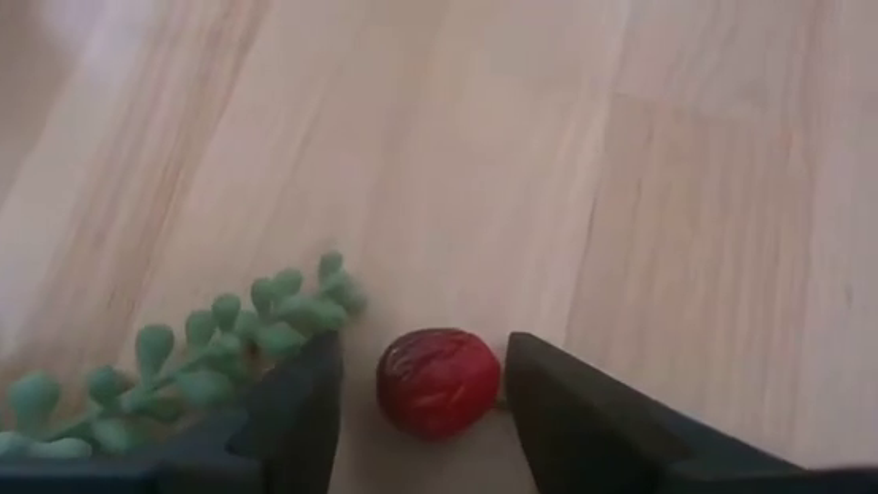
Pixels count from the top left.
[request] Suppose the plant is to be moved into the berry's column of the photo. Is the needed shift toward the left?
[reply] no
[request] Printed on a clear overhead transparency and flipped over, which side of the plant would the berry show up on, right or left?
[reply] left
